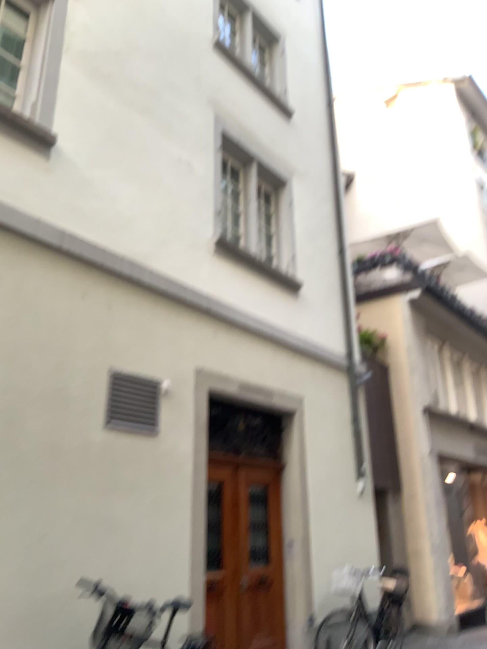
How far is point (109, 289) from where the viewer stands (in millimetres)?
4832

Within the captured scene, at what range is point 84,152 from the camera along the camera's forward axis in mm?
4957

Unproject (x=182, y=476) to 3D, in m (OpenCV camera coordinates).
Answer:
(-0.56, 1.40, 4.99)

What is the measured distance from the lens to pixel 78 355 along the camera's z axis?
14.5 feet

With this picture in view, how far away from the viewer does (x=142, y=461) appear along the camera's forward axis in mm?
4664

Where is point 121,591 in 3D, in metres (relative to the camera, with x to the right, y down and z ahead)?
(-0.94, 2.06, 4.21)

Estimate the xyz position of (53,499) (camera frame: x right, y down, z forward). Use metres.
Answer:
(-1.37, 1.27, 3.94)

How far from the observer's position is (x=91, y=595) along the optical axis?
3.94 metres

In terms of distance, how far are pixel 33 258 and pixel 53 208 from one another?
1.74ft

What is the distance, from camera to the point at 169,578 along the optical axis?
466 centimetres

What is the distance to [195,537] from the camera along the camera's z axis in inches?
196

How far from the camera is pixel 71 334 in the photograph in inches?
173

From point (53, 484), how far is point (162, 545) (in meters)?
1.21

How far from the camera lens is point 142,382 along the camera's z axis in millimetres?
4891
